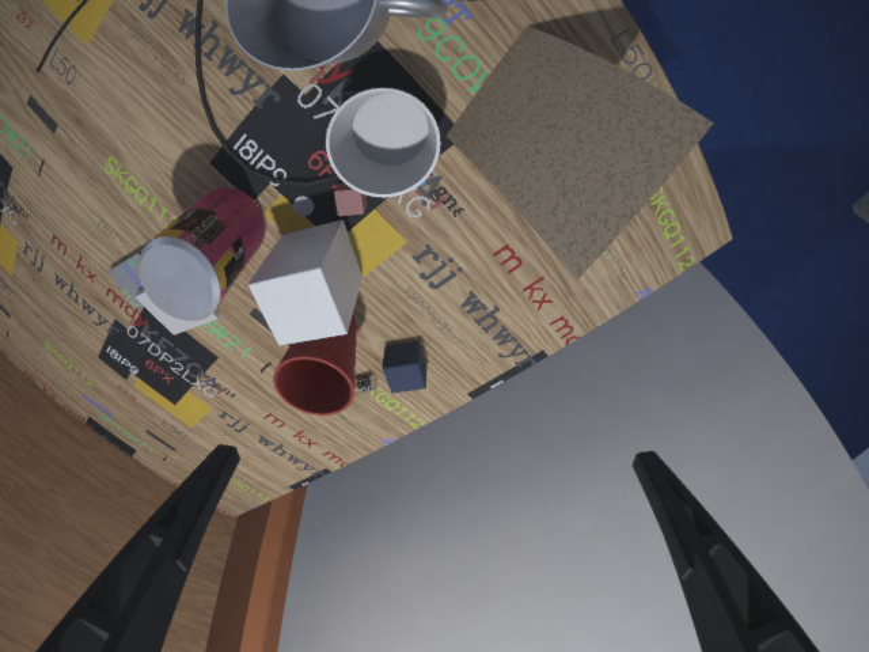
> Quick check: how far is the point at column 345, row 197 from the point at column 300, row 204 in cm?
5.1 centimeters
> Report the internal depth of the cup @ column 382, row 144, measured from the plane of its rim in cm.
5.5 centimeters
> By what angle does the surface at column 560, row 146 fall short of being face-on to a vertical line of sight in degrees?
63 deg
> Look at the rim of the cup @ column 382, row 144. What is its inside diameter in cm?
7.3 centimeters
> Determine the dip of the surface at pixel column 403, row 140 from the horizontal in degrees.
0 deg
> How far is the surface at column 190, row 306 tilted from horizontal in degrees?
0 deg
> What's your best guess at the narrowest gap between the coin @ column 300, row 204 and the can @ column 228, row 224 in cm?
3.0 centimeters
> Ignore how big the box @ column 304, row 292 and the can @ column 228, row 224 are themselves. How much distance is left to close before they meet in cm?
1.5 centimeters
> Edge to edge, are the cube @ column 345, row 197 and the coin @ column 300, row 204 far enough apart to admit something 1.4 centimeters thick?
Yes
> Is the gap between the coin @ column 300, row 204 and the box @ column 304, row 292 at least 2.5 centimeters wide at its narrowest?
No
